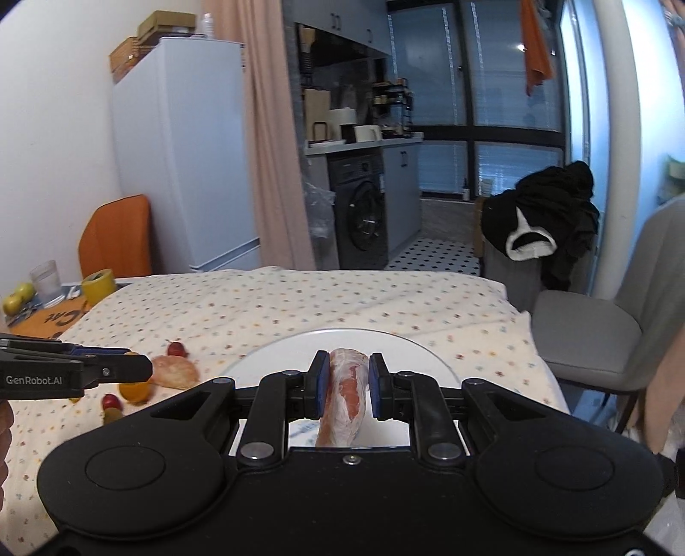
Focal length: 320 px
Is the camera more than 8 inches away from the plate at (x=428, y=354)? Return JSON.
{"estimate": true}
Find the depth of the point at (x=346, y=395). [inches] Return JSON.
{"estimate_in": 4.9}
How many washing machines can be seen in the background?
There is one washing machine.
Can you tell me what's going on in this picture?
A black gripper holds a pinkish-white item over a round white plate on a patterned tablecloth, with scattered fruit-like items nearby and a kitchen area in the background.
How much distance separates the camera from the spot at (x=577, y=104)? [inches] Return JSON.
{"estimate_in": 56.2}
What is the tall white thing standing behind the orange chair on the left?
A refrigerator
